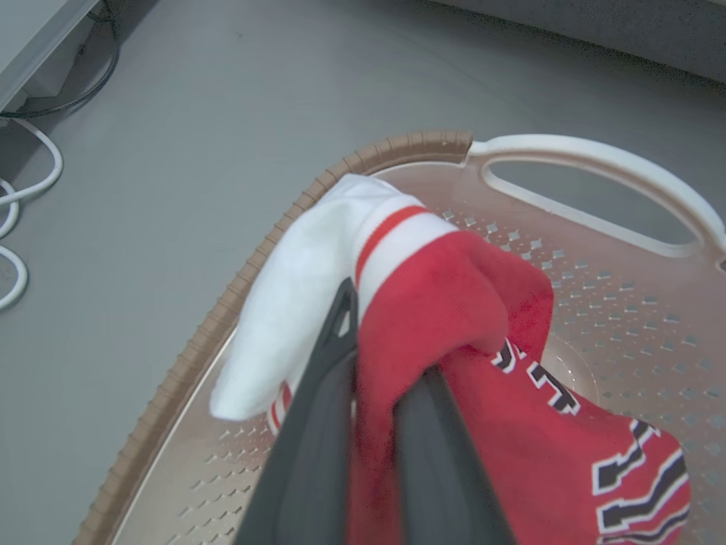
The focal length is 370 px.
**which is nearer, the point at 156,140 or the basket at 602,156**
The basket at 602,156.

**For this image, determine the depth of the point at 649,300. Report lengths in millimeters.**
173 mm.

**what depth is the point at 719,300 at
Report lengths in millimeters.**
145 mm.

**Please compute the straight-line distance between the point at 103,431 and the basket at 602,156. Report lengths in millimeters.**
377 mm.

